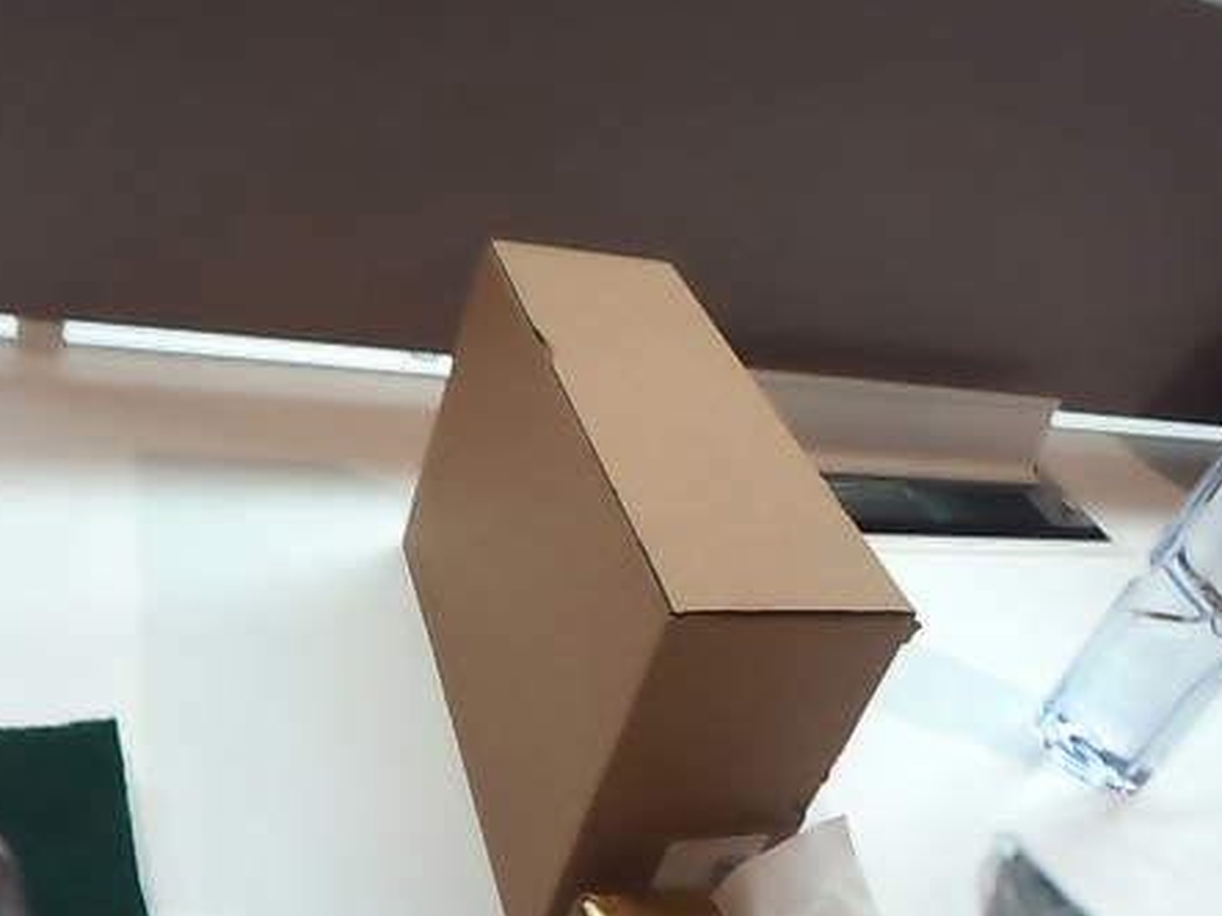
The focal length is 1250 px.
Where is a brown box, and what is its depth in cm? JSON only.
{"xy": [668, 627], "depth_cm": 36.7}
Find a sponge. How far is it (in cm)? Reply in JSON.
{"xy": [31, 784], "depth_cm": 41.2}
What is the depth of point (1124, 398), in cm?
98.1
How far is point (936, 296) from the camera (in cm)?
84.1
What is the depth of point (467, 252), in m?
0.70
